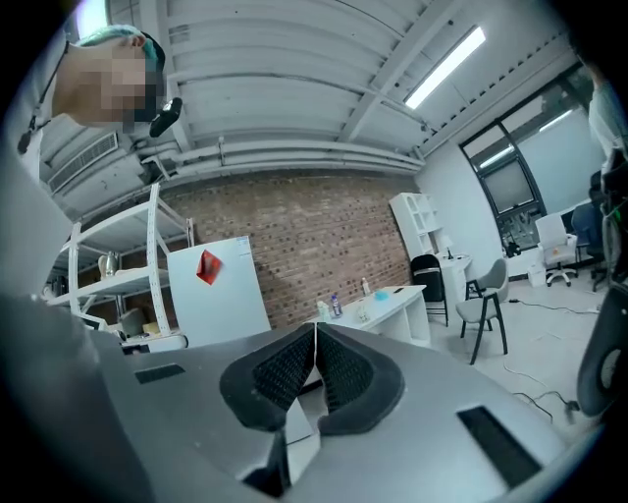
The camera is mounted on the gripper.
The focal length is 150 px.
Measured from the camera, point column 254, row 181 is 5.1 ft away.
Of point column 266, row 217 and point column 364, row 131, the one nearer the lens is point column 266, row 217.
In this photo, of point column 250, row 199 and point column 388, row 194, the one closer to the camera is point column 250, row 199.
From where the picture was taken, point column 336, row 239 is about 5.6 ft away.
